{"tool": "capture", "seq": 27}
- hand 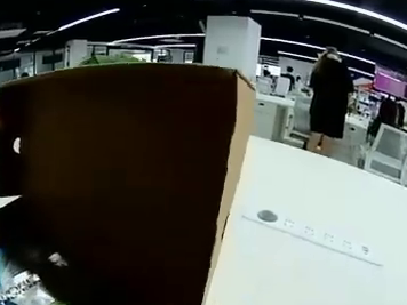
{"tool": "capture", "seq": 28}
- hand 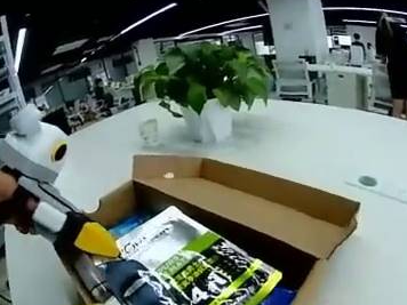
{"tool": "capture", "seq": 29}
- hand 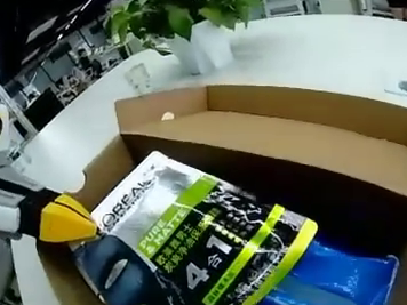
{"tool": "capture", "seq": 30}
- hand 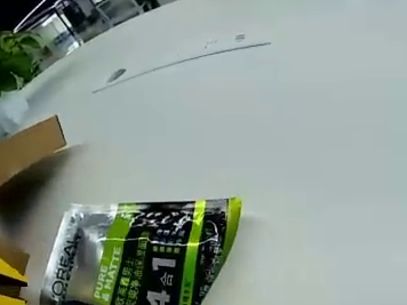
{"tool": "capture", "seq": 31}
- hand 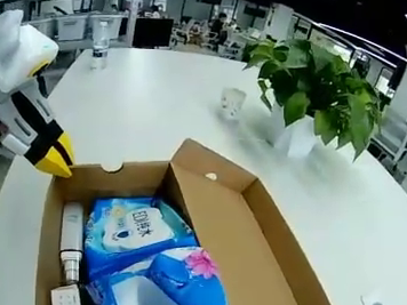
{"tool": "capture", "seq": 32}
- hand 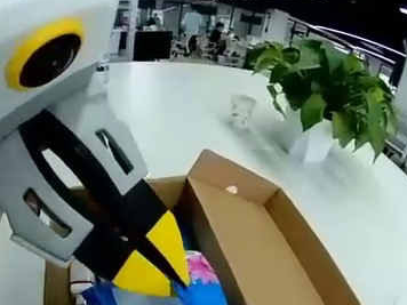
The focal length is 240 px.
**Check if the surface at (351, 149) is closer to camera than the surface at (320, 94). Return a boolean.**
false

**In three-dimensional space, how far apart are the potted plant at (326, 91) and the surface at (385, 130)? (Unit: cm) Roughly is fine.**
17 centimetres

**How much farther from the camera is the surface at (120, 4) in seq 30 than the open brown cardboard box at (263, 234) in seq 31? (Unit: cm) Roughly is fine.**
225 centimetres

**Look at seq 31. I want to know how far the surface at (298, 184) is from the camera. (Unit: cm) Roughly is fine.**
51 centimetres

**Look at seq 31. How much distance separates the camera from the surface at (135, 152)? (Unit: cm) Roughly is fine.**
47 centimetres

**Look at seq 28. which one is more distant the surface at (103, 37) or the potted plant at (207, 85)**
the surface at (103, 37)

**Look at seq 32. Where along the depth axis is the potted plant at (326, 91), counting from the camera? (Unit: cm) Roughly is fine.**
45 centimetres

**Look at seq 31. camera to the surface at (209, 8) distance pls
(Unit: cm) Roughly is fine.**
546 centimetres

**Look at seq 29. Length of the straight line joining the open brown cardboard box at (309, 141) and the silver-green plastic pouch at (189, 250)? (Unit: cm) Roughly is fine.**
13 centimetres

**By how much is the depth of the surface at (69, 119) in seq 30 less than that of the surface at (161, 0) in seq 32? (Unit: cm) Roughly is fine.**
502 centimetres

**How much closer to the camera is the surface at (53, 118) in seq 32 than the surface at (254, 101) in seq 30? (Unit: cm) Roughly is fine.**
12 centimetres

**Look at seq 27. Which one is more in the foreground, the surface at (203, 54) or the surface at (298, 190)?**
the surface at (298, 190)

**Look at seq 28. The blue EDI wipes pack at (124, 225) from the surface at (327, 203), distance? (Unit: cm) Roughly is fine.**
30 centimetres

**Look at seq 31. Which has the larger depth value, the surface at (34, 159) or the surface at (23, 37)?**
the surface at (34, 159)

